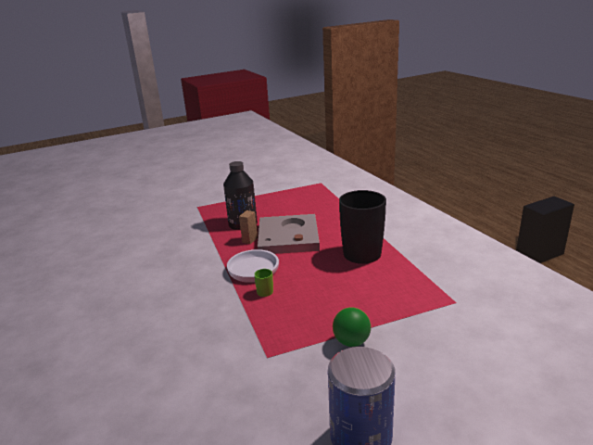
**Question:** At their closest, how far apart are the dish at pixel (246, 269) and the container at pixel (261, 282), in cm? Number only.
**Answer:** 1.6

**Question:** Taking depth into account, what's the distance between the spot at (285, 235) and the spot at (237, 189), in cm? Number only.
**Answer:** 14.1

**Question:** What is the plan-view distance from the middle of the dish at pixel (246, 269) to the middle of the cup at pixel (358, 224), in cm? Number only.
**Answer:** 21.3

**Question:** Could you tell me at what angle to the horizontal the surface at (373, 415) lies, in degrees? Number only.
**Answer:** 90

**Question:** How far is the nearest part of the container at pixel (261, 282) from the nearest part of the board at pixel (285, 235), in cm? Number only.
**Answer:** 11.5

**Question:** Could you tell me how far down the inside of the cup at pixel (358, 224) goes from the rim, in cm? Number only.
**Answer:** 11.4

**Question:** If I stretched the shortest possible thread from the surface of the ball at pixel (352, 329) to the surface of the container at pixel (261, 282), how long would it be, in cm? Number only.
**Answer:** 15.3

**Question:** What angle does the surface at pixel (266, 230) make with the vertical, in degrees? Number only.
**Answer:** 90

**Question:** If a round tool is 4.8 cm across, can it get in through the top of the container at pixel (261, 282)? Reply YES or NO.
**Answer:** NO

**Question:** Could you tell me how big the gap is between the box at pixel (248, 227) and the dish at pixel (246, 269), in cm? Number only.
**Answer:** 5.1

